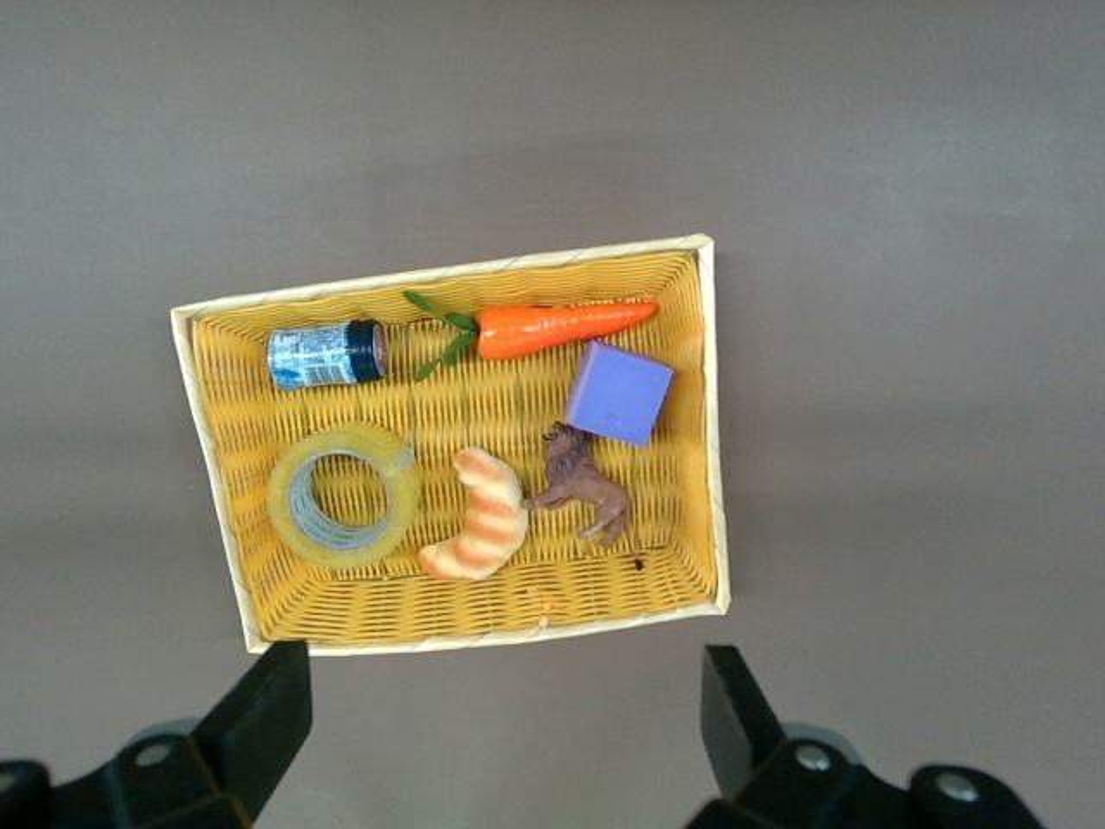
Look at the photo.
If the photo were a map with north at the top, would the purple block near (618, 387) be south of the croissant? no
Which side of the tape would I tap, left or right as seen in the image, to move it closer to the purple block near (618, 387)? left
Suppose this picture is shown in an ordinary, unmirrored preview. Does the croissant appear on the right or left side of the tape? right
If someone assumed the tape was exactly as large as the yellow basket near (565, 586), would they underestimate or overestimate the size of the tape? overestimate
If this photo were flipped upside down, would the tape appear above the purple block near (618, 387)? yes
